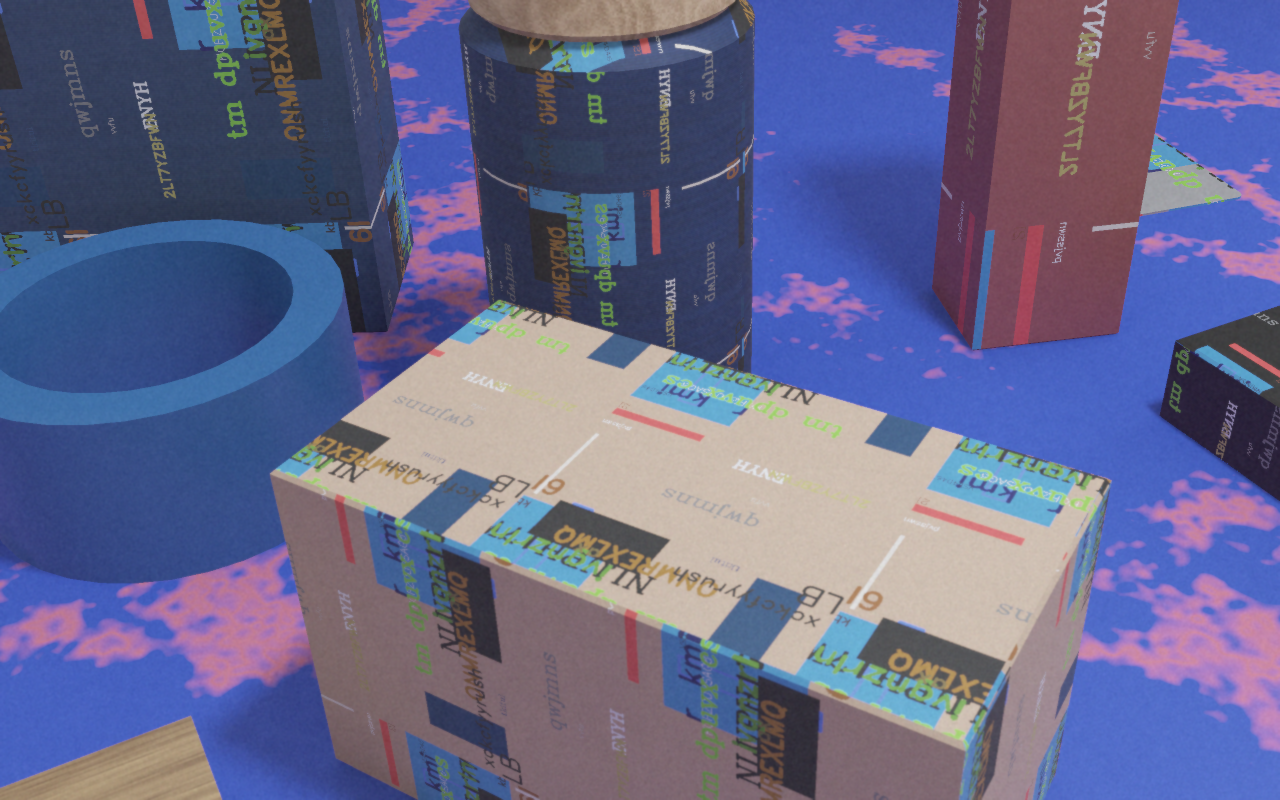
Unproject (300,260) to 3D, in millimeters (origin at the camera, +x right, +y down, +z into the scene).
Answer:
(-92, -38, 382)

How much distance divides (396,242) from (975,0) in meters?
0.195

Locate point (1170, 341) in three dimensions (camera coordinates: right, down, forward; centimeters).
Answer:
(15.9, -1.7, 42.1)

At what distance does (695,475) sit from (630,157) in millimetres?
99

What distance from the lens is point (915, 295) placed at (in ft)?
1.473

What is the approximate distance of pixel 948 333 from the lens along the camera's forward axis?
429 millimetres

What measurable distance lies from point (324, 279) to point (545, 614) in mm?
170

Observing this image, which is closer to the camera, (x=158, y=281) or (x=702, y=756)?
(x=702, y=756)

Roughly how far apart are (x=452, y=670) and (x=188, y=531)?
0.116 meters

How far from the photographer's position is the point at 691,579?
22.6 centimetres

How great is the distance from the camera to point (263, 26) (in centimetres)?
38.6

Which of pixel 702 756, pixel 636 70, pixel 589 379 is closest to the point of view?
pixel 702 756

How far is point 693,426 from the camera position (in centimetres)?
26.1

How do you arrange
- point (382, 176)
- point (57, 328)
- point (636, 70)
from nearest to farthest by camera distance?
point (636, 70) → point (57, 328) → point (382, 176)

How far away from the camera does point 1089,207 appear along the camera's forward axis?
0.398m

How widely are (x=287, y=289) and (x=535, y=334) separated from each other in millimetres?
120

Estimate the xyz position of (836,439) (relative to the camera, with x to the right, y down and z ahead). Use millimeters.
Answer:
(36, 7, 256)

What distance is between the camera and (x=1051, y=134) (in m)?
0.384

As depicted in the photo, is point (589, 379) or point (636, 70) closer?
point (589, 379)

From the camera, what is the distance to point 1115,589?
1.093ft

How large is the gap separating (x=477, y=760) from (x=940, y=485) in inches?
3.99

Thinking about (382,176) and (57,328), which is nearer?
(57,328)

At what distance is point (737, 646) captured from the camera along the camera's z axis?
21.4 cm
